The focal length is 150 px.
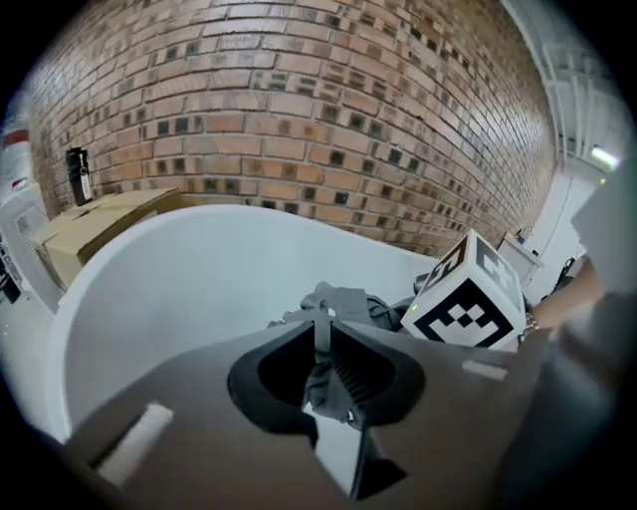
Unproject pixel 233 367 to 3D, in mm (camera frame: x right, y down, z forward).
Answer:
(-38, 51, 48)

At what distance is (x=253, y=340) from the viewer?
0.07 m

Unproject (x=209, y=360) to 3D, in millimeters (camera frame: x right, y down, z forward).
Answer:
(-52, 51, 49)

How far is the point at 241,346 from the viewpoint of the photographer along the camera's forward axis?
0.210ft

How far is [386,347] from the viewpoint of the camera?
0.215 feet

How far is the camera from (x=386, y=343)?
0.227 feet

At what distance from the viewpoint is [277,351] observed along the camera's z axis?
0.07 meters

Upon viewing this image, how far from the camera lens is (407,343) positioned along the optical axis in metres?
0.07

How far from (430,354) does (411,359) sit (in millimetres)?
11

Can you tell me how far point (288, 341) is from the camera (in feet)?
0.25

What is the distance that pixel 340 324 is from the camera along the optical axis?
0.10 metres

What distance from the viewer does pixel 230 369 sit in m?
0.05

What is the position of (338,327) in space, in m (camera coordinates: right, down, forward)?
(0.010, 0.054, 0.095)
